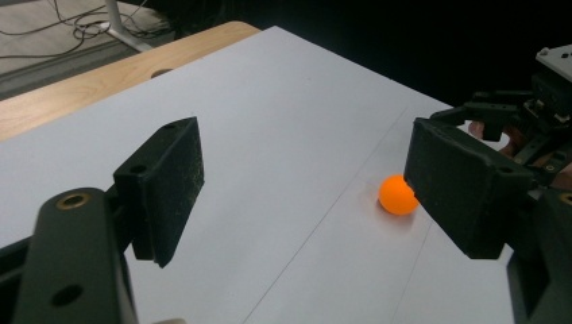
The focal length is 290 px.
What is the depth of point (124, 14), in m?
1.975
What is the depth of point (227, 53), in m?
0.481
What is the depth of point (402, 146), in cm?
38.7
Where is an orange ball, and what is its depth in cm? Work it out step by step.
Pixel: (398, 200)
Endpoints: (384, 179), (407, 213)
Apparent size = sqrt((407 - 384)^2 + (213 - 179)^2) = 41 px
Real size: about 3.9 cm
Distance = focal length * real size / apparent size = 290 * 3.9 / 41 = 27.6 cm
